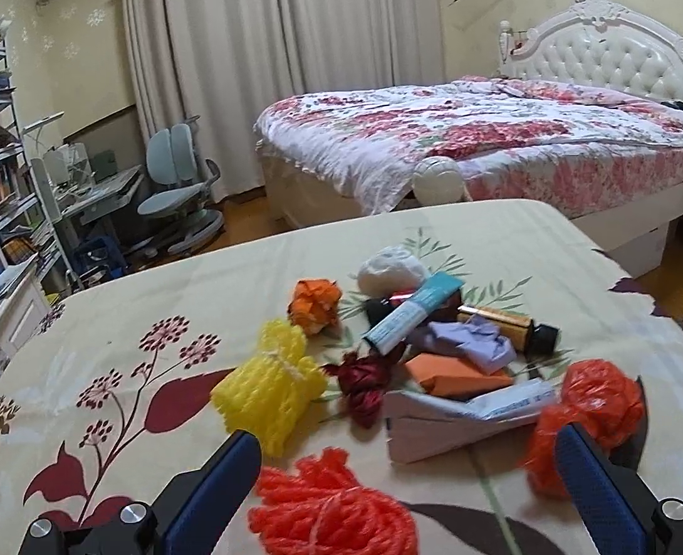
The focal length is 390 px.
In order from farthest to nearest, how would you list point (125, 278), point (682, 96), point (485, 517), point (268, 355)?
point (682, 96), point (125, 278), point (268, 355), point (485, 517)

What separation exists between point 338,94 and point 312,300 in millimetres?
2109

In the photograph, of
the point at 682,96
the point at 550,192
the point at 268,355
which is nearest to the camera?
the point at 268,355

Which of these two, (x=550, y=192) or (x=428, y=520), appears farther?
(x=550, y=192)

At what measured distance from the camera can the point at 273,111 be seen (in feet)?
6.12

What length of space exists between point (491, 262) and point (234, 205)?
2762 millimetres

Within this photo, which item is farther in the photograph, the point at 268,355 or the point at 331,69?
the point at 331,69

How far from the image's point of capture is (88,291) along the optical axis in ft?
1.66

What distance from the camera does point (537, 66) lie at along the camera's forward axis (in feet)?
7.38

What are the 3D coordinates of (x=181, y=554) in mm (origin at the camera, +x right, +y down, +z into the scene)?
(-37, 57, 62)

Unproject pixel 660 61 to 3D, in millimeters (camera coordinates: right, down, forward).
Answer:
(1697, -1334, 1356)

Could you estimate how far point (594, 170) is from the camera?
81.8 cm

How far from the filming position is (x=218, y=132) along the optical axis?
2.62 meters

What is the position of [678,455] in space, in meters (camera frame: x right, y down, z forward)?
(0.186, 0.095, 0.135)

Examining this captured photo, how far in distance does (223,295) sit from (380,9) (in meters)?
3.14

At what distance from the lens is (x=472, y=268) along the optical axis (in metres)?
0.33

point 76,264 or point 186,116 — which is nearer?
point 76,264

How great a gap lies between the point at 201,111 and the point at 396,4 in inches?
69.47

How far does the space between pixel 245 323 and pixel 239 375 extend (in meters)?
0.14

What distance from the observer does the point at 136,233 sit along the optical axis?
2573mm

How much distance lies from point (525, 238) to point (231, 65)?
2753 mm

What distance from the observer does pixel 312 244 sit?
1.437ft

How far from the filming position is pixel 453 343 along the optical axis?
0.22 meters
